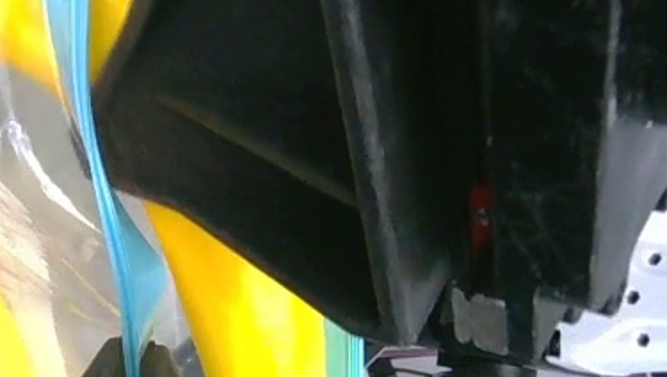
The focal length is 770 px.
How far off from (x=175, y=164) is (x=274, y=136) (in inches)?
1.12

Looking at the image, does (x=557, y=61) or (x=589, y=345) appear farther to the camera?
(x=589, y=345)

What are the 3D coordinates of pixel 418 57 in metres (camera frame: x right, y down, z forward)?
(0.008, -0.014, 0.087)

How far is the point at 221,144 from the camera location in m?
0.121

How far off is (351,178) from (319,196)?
0.052 ft

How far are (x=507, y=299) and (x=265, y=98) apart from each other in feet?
0.140

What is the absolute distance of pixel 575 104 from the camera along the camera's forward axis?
0.233ft

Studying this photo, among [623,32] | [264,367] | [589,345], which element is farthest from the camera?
[589,345]

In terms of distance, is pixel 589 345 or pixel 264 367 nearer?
pixel 264 367

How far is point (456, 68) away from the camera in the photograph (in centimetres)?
8.9

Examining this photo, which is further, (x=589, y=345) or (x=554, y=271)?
(x=589, y=345)

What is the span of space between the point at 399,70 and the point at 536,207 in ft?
0.065

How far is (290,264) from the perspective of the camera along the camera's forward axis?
0.379ft

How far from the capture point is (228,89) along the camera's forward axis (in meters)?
0.112

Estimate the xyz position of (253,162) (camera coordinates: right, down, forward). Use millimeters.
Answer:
(-13, -4, 119)

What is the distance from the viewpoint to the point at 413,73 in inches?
3.43

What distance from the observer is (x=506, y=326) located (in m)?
0.092

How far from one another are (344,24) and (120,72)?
57 millimetres

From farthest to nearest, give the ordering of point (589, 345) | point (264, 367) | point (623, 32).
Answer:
point (589, 345), point (264, 367), point (623, 32)

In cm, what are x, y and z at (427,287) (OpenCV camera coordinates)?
(1.1, 1.3, 10.2)

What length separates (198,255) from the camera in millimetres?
149

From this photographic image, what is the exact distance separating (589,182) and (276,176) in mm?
53

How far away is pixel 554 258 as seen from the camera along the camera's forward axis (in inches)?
3.23
